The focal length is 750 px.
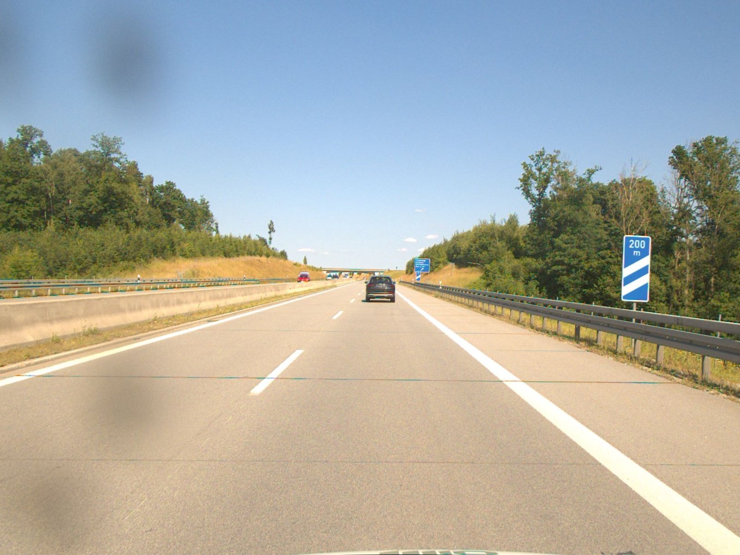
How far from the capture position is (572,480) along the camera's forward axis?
573 centimetres

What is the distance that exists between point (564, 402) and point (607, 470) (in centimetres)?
331

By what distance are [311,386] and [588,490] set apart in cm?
557

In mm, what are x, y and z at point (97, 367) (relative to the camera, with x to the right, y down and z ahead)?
(-4475, 1416, 12490)

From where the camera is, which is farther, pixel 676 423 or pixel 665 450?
pixel 676 423

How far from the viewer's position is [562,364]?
13575 mm

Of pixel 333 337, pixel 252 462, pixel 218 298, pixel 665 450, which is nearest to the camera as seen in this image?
pixel 252 462

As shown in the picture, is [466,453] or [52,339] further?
[52,339]

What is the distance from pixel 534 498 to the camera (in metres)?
5.26

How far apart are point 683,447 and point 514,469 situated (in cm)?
188

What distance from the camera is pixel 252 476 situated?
583 cm

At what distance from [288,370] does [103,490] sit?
22.4 feet

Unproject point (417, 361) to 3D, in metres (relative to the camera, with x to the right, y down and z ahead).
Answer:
(0.87, 1.47, 13.68)

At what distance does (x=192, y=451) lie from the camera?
6.58 metres

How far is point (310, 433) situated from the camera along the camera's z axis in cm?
740

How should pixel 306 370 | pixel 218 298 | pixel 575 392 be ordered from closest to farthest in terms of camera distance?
pixel 575 392 → pixel 306 370 → pixel 218 298

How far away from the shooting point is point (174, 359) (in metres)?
13.8

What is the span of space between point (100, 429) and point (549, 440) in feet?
14.5

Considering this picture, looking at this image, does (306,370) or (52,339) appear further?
(52,339)

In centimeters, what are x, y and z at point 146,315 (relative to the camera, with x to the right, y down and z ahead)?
(-668, 108, 2263)

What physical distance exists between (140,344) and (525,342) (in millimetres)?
8879

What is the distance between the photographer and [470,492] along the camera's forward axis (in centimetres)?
540

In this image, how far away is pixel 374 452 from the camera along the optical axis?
658 centimetres
